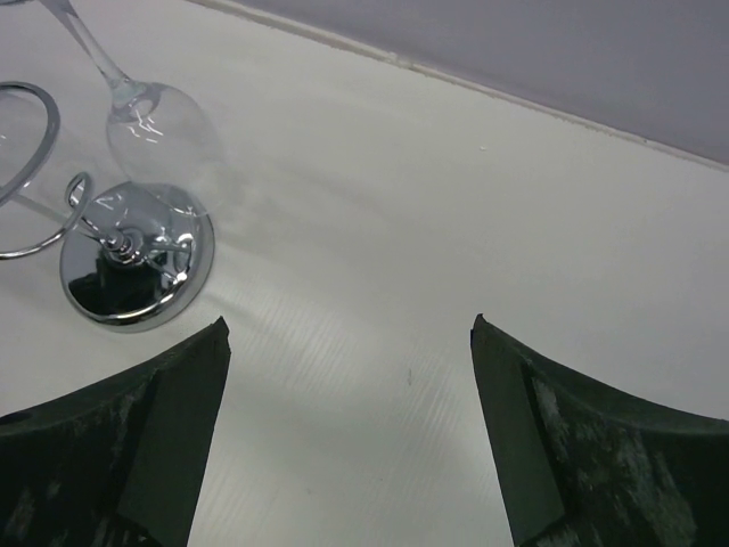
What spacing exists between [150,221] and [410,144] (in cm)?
25.0

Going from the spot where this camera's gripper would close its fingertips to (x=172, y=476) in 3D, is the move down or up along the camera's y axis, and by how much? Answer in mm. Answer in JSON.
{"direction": "down", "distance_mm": 28}

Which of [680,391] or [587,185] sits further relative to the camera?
[587,185]

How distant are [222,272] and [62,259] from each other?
15.6cm

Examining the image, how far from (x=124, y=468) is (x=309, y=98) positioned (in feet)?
1.394

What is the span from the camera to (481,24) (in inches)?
14.66

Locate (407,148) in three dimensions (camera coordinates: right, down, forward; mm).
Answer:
(37, -119, 417)

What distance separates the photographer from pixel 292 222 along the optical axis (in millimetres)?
411

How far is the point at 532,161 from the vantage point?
1.298 ft

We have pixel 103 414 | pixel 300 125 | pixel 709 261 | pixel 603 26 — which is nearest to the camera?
pixel 103 414

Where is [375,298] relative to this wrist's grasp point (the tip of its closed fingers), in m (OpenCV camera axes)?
(0.013, -0.001, 0.230)

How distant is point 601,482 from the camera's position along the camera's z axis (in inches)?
2.68

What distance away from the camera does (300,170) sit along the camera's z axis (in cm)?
42.7

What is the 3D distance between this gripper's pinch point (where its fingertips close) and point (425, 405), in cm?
22.0

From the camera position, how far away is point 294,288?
0.392 meters

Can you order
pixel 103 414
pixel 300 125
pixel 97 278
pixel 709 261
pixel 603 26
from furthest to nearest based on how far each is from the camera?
1. pixel 300 125
2. pixel 97 278
3. pixel 709 261
4. pixel 603 26
5. pixel 103 414

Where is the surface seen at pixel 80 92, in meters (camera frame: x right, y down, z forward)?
(-0.324, -0.206, 0.499)

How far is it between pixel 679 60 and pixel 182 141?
1.243 feet

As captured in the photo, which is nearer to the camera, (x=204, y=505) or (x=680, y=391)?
(x=680, y=391)

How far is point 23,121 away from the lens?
0.497 meters

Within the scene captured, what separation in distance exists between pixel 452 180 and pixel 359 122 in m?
0.111

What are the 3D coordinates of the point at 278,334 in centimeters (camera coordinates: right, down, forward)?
(-7.6, 5.0, 38.1)

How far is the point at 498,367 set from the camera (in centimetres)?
12.1

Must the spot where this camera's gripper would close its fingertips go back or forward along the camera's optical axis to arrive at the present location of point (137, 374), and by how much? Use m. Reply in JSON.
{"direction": "back", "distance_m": 0.047}

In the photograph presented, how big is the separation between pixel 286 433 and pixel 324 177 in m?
0.229

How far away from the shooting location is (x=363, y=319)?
0.374m
